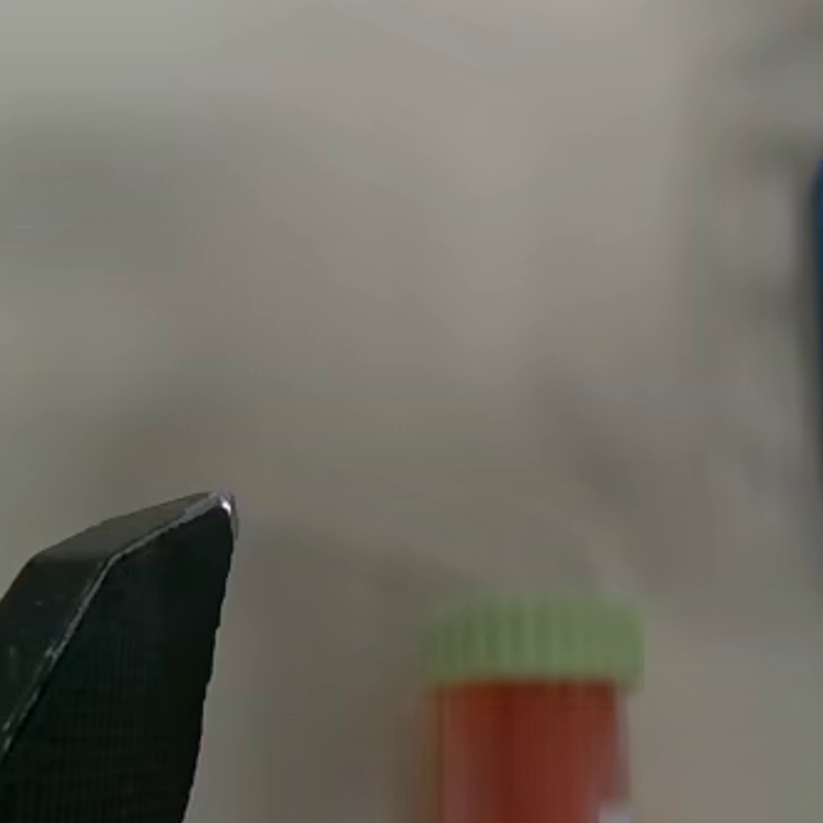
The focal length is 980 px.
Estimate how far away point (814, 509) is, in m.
0.17
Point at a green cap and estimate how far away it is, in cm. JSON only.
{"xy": [521, 638], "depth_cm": 13.4}
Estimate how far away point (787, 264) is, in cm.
19.6
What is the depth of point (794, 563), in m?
0.17
